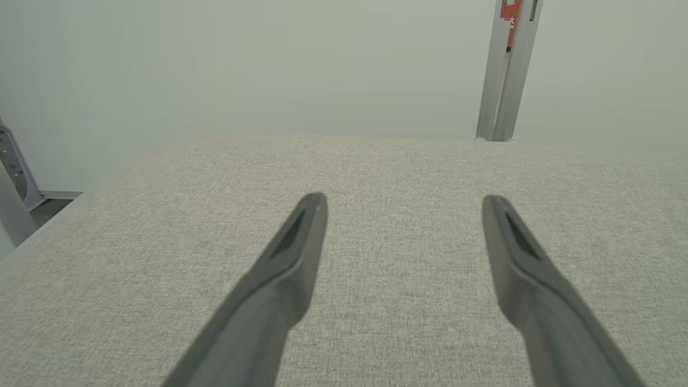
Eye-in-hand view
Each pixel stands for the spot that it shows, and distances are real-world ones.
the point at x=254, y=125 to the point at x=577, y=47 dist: 63 cm
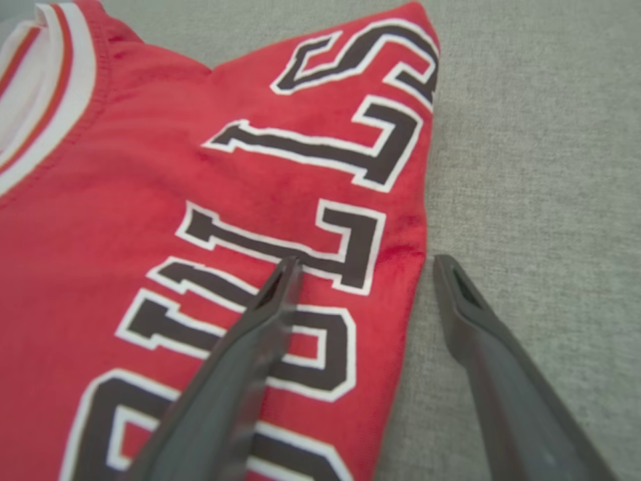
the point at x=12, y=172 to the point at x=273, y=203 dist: 9 cm
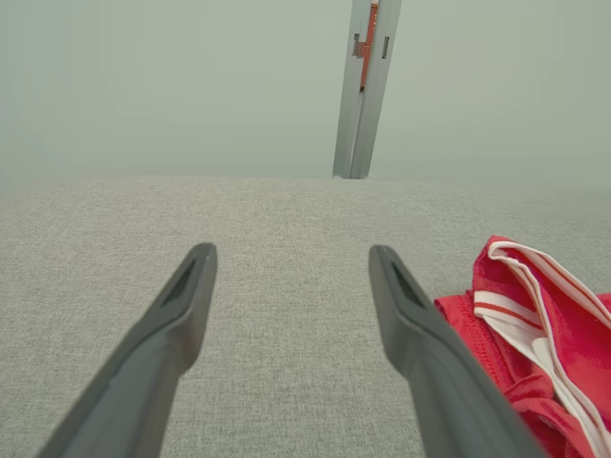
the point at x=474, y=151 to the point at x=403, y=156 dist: 15 cm
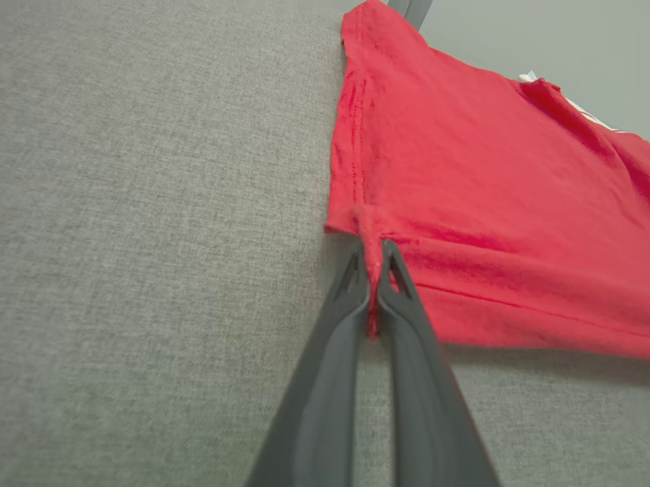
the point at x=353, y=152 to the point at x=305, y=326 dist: 10 cm
